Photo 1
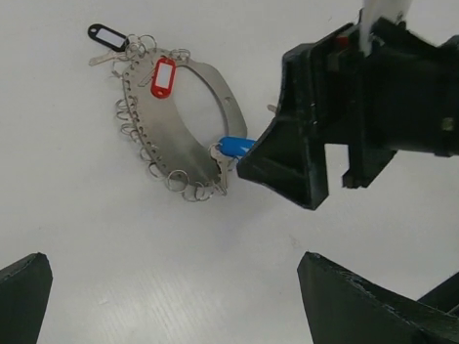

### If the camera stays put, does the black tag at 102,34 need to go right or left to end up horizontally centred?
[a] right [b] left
[a]

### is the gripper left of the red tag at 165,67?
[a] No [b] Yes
[a]

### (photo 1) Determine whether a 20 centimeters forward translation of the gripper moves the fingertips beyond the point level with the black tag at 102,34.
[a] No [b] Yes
[a]

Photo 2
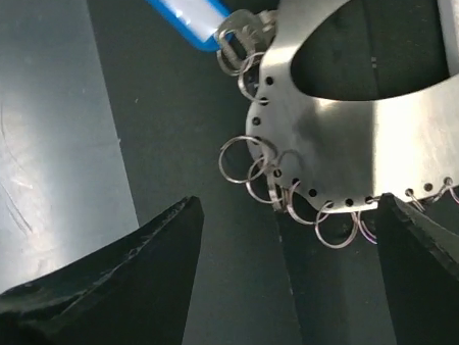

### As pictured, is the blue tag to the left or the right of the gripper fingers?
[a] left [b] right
[a]

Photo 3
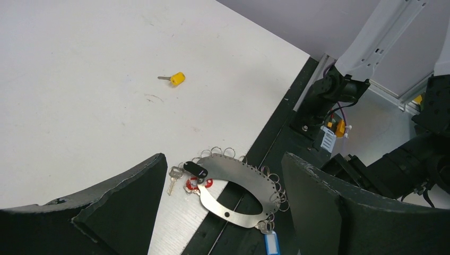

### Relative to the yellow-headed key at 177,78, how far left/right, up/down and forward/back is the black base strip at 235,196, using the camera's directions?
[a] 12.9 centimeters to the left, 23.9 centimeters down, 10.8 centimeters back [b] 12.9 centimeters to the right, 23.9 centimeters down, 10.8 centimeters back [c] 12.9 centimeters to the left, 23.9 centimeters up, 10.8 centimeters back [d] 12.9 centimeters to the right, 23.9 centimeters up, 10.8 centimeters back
[b]

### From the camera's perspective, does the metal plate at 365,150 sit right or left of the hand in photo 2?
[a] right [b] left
[a]

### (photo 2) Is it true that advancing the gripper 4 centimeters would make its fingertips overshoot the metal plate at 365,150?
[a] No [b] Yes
[a]

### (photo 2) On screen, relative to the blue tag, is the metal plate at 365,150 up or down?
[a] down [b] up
[a]

